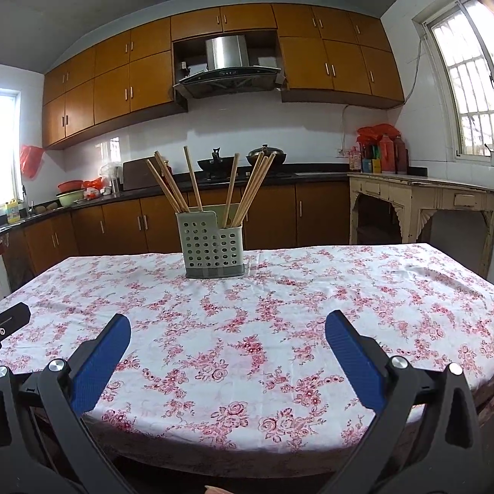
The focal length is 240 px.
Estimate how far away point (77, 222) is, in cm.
179.2
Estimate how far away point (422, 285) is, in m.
0.349
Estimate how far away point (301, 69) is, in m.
1.406
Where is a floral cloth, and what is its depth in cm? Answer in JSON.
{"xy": [227, 381], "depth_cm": 23.3}
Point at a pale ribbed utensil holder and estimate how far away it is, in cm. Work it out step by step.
Location: (212, 251)
Edges: (181, 246), (242, 238)
Size in the image = sqrt((242 - 181)^2 + (246 - 238)^2) = 62 px
Physical size: about 12.7 cm
Depth = focal length * physical size / size in the image = 240 * 12.7 / 62 = 49.2 cm
